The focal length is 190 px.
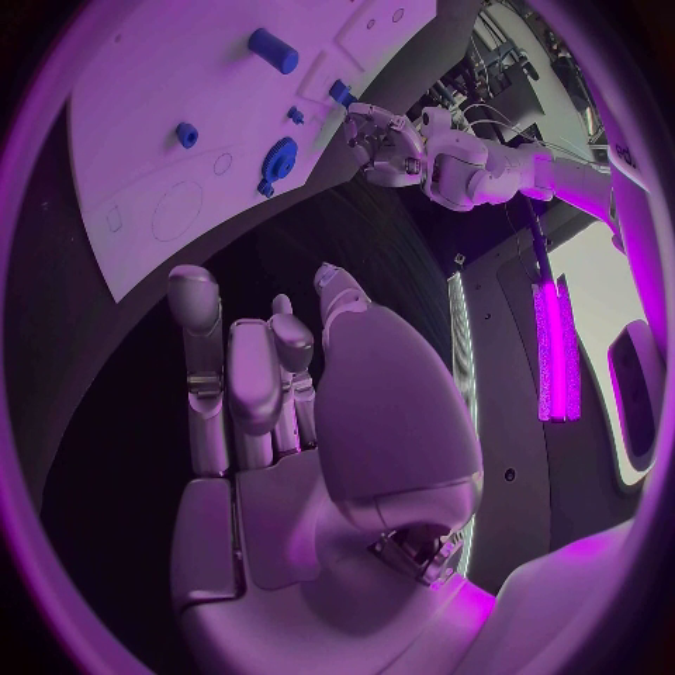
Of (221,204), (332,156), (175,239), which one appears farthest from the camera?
(332,156)

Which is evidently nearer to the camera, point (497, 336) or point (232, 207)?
point (232, 207)

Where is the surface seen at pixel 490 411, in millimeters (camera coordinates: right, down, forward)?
(1191, 449, 1097)

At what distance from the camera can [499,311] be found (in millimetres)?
1451

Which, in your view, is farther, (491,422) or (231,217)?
(491,422)

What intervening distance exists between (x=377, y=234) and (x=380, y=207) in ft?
1.375

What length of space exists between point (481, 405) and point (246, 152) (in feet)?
5.689

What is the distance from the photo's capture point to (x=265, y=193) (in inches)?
9.59

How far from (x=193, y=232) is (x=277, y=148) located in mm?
139

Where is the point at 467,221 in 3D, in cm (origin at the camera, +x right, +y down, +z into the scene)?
(178.0, -122.8, 194.7)

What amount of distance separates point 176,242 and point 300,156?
9.06 inches

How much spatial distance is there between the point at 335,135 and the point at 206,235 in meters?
0.296

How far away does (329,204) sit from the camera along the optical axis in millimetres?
1203

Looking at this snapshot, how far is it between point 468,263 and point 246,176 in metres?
2.890

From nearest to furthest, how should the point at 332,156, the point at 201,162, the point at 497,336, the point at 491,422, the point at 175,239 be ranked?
1. the point at 201,162
2. the point at 175,239
3. the point at 332,156
4. the point at 491,422
5. the point at 497,336

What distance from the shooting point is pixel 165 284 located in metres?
0.198

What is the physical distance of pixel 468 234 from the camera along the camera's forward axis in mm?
2005

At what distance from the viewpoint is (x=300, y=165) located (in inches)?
11.55

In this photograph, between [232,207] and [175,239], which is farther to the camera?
[232,207]

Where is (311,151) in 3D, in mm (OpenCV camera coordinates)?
(-39, -273, 281)

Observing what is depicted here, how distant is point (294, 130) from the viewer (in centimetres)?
19.9

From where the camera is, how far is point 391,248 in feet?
5.354

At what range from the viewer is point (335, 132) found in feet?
0.965
